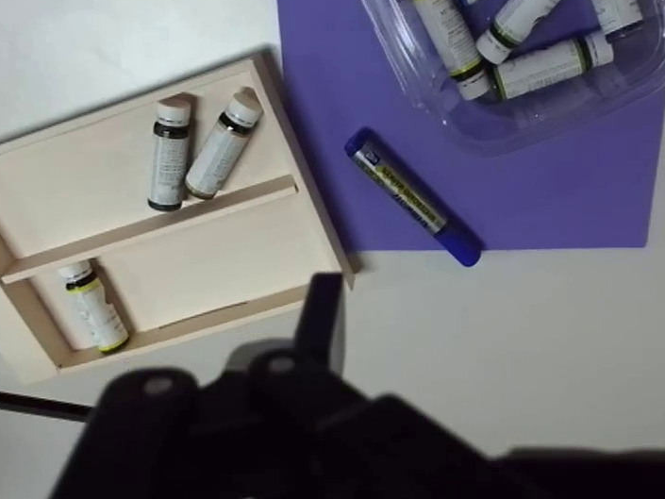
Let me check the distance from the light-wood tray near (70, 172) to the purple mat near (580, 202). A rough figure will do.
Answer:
37 cm
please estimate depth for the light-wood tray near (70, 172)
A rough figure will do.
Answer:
52 cm
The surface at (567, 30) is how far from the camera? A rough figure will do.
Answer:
43 cm
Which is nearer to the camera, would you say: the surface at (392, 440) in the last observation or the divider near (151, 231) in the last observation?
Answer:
the surface at (392, 440) in the last observation
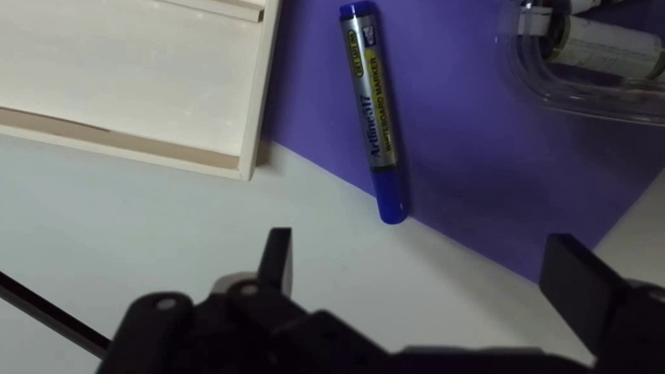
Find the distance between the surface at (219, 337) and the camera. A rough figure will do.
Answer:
11 cm
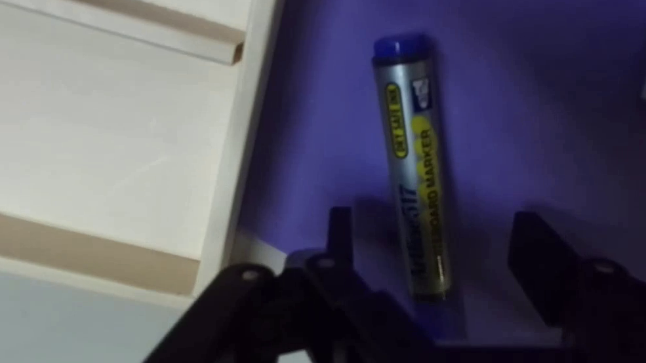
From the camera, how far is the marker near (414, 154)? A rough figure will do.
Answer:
15 cm
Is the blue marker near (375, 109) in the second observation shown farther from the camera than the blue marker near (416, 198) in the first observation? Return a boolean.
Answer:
false
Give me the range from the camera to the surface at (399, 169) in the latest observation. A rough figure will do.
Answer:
16 cm
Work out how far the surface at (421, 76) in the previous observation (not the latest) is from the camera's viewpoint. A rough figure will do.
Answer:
27 cm
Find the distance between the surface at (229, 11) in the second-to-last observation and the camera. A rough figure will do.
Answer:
24 cm
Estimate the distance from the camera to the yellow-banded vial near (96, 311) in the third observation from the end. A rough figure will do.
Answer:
55 cm
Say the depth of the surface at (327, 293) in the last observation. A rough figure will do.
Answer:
11 cm
